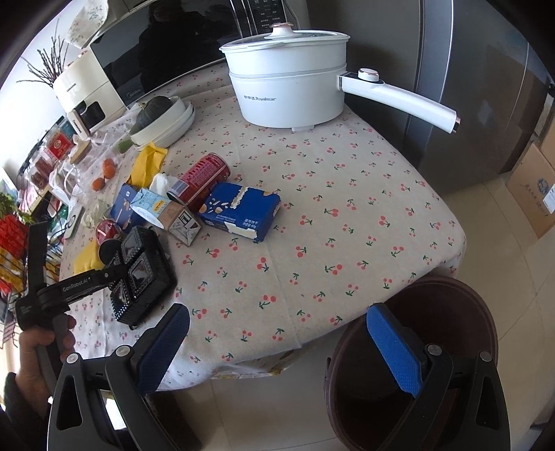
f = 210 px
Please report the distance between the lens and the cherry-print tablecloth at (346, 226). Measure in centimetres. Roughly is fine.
approximately 24 centimetres
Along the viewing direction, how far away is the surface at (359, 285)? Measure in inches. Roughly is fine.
approximately 8 inches
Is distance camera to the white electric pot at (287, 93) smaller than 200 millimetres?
no
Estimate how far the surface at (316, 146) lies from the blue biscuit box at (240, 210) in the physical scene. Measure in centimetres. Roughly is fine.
approximately 18 centimetres
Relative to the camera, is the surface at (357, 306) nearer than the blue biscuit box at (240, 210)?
yes
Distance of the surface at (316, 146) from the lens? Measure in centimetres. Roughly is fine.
approximately 32 centimetres
